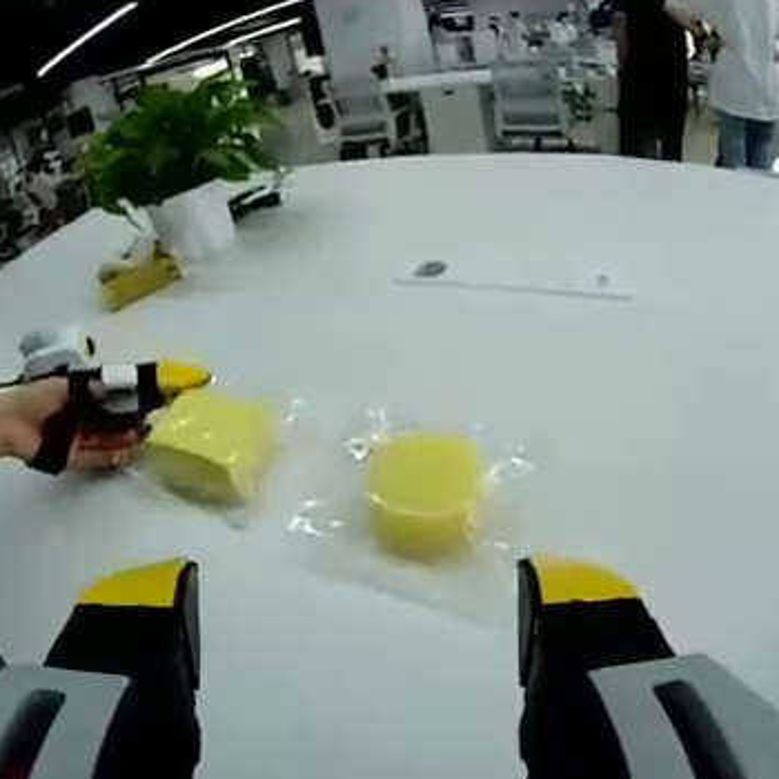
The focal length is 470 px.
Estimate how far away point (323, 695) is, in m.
0.216
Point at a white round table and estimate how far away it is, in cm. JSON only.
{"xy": [708, 390], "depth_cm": 31.8}
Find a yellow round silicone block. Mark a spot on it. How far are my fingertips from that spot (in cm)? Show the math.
Where the fingertips would meet: pixel (393, 551), depth ≈ 12.8 cm
Yellow round silicone block: pixel (426, 490), depth ≈ 27.7 cm
Forward = object depth - fingertip depth = 27.7 - 12.8 = 14.9 cm
Right of the fingertips ≈ 3.2 cm
Down from the fingertips ≈ 2.5 cm
Straight-line distance = √(forward² + right² + down²) = √(14.9² + 3.2² + 2.5²) = 15.4 cm
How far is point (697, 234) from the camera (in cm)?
52.2
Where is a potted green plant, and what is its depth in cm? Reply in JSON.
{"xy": [181, 152], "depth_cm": 66.7}
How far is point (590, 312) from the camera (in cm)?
43.9
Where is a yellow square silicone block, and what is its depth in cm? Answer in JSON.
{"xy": [212, 446], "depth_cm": 34.9}
